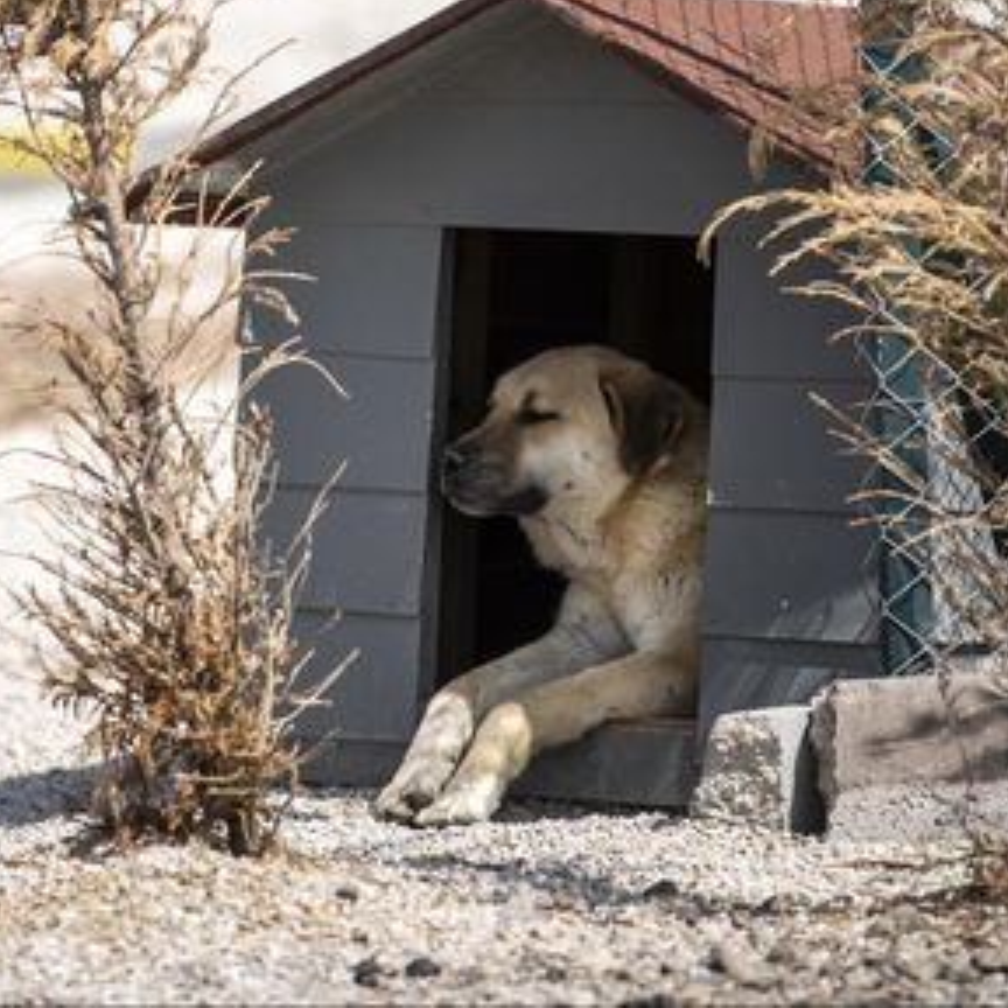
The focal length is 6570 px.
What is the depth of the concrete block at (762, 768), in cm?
1172.7
